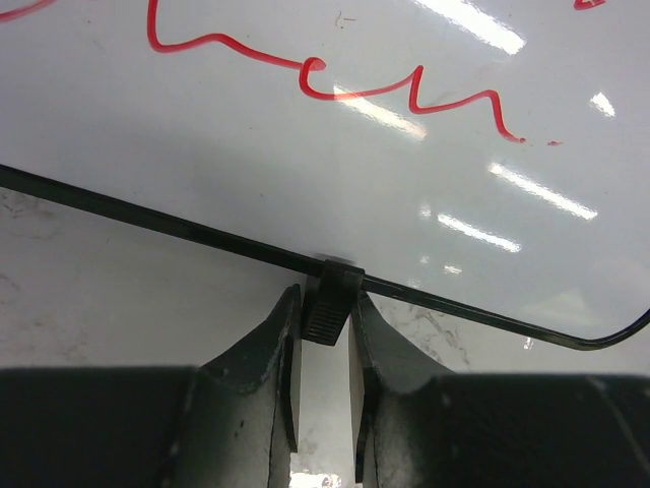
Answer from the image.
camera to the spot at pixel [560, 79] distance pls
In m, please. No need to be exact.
Looks like 0.16 metres.

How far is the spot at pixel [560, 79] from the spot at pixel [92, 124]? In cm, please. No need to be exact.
That's roughly 17 centimetres.

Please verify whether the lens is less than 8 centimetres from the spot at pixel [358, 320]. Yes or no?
no

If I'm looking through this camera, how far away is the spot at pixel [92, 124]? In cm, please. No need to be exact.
I'd say 13 centimetres.

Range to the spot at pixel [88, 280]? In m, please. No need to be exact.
Approximately 0.13 metres.

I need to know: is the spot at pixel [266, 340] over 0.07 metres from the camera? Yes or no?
yes

